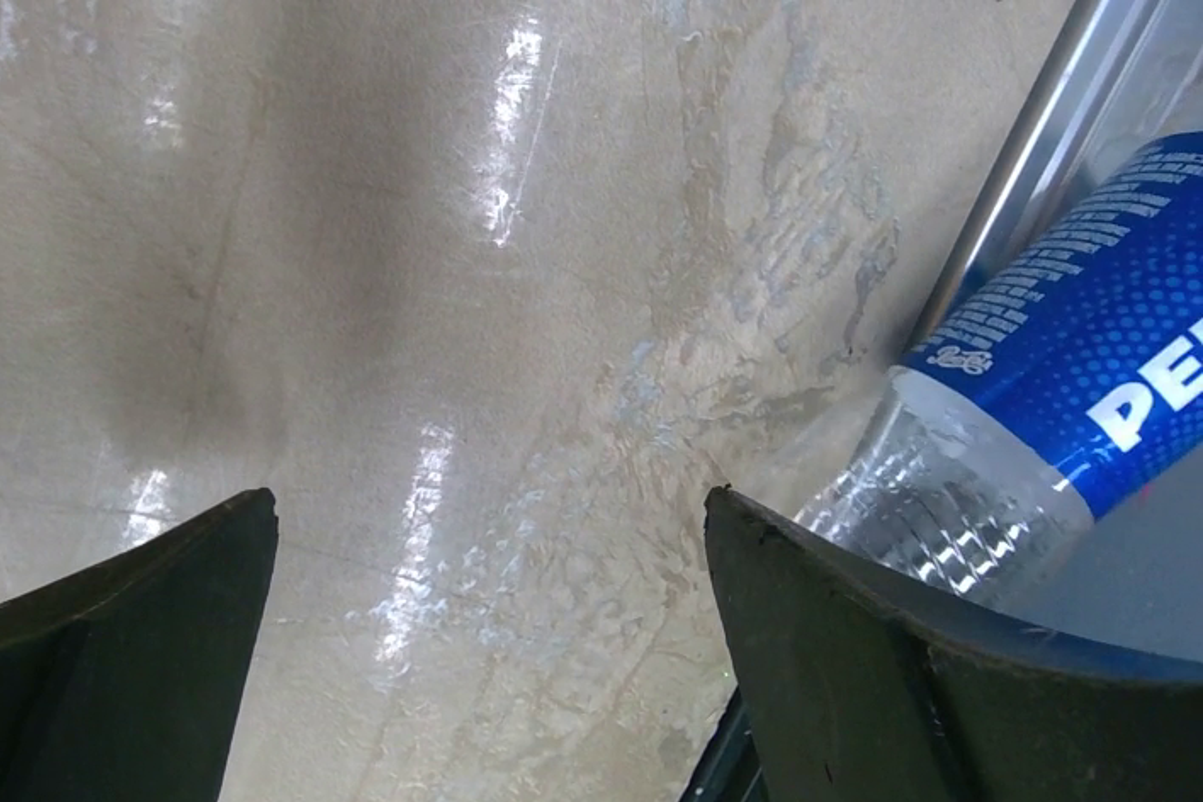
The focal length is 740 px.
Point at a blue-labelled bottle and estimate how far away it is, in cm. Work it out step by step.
Location: (1040, 412)
Opposite edges: (973, 296), (1140, 486)
Size in pixels = √((1140 − 973)² + (486 − 296)²) = 253 px
Physical size ≈ 5.5 cm
Distance = focal length × physical size / size in pixels = 740 × 5.5 / 253 = 16.1 cm
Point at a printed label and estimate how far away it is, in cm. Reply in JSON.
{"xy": [1069, 347], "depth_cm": 16.0}
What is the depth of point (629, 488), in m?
0.199
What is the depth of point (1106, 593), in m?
0.284
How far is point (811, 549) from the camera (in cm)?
10.6
